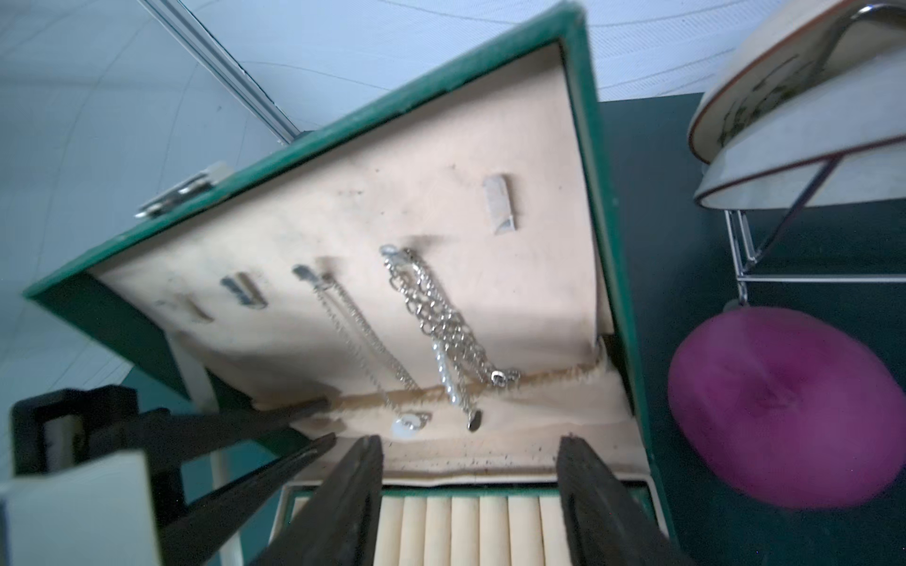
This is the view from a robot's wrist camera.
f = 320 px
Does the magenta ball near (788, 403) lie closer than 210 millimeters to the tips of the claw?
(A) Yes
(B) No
A
